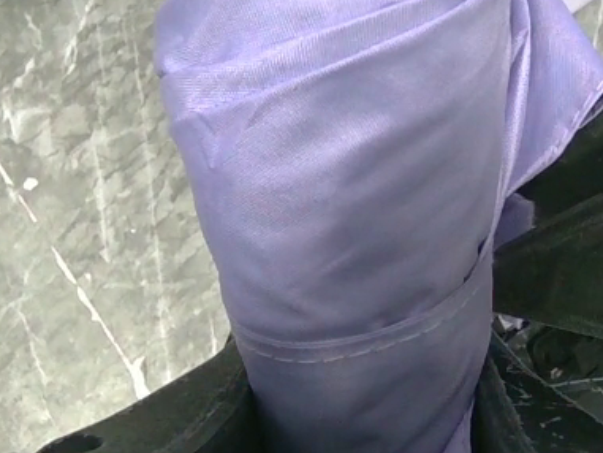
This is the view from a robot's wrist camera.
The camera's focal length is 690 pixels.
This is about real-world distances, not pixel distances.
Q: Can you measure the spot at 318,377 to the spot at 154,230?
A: 14.2 in
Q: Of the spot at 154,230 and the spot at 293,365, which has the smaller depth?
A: the spot at 293,365
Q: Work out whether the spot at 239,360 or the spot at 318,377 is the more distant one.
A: the spot at 239,360
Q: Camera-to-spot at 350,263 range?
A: 3.3 in
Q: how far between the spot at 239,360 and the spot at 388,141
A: 1.9 in
